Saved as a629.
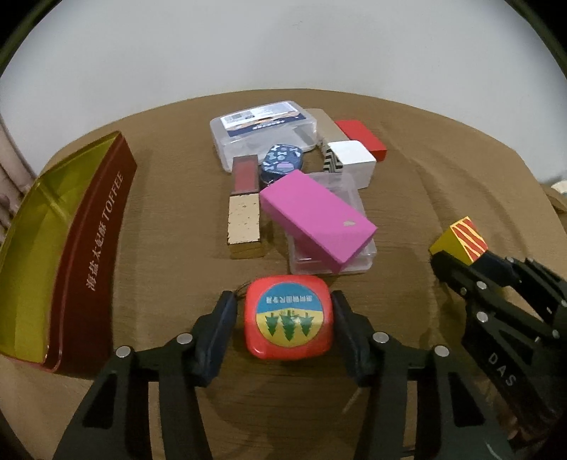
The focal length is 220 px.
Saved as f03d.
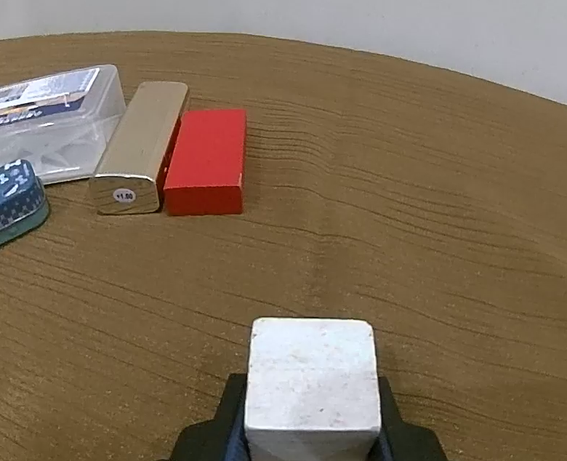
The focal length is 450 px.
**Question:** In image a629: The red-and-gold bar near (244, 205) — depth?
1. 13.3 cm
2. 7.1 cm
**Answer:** 1

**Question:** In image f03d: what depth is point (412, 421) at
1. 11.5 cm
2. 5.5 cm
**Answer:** 1

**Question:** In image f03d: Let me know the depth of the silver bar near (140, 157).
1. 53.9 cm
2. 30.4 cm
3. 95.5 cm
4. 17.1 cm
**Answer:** 4

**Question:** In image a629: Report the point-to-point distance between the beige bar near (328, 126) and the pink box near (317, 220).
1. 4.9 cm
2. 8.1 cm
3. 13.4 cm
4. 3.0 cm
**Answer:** 3

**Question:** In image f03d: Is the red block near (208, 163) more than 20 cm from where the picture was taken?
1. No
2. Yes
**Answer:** 1

